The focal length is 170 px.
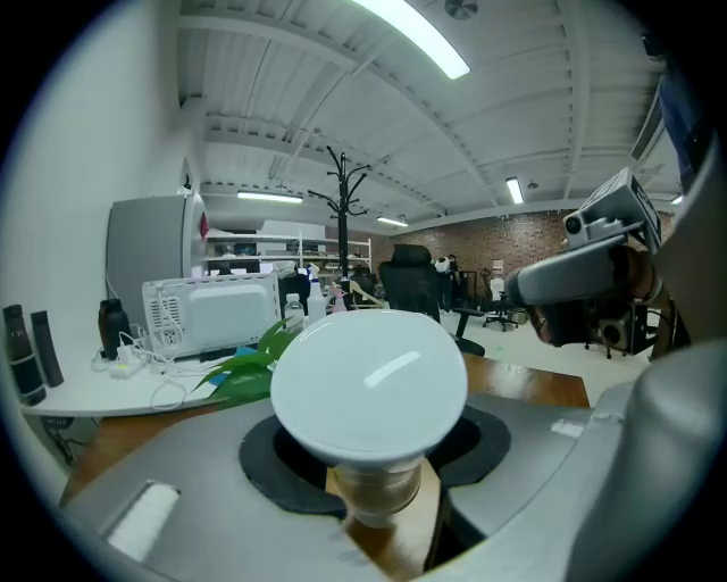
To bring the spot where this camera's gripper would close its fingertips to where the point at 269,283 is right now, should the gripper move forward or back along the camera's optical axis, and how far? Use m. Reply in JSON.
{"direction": "forward", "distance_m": 0.430}

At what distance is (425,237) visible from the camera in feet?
15.780

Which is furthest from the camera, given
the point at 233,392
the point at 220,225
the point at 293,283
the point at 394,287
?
the point at 220,225

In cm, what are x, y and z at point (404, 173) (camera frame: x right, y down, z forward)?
(69.0, -211.4, 267.1)

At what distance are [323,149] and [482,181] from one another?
8.800 feet

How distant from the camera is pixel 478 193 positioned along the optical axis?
122.21 inches

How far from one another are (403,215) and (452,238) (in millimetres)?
1458

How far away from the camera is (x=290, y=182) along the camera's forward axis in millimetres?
2744

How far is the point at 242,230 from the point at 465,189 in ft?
17.451

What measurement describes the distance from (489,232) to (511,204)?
2.873ft

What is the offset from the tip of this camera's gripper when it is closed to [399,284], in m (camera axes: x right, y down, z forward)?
(0.224, -0.101, 1.080)

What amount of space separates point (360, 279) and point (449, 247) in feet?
9.113

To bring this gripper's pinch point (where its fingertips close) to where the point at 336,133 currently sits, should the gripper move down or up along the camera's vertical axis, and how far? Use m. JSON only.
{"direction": "up", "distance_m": 2.060}

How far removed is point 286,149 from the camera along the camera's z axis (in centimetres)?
174.1

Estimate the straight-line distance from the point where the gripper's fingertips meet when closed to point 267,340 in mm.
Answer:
161

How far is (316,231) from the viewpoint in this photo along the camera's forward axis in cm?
409.0

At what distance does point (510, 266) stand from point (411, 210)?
2.785m

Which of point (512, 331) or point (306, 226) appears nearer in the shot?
point (512, 331)

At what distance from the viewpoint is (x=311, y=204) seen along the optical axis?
3.452m

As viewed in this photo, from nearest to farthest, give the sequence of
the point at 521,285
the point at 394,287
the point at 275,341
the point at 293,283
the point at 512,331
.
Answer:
the point at 521,285 < the point at 275,341 < the point at 394,287 < the point at 293,283 < the point at 512,331

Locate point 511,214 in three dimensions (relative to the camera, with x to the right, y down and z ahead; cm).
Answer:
(333.4, -177.6, 303.7)

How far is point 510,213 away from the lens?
9.911 ft

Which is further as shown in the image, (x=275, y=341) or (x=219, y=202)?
(x=219, y=202)

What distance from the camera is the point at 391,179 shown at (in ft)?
9.435

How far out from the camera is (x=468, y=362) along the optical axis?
1.435ft

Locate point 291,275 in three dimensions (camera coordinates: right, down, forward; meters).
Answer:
(-0.859, -0.182, 1.870)

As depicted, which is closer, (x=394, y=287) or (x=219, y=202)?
(x=394, y=287)
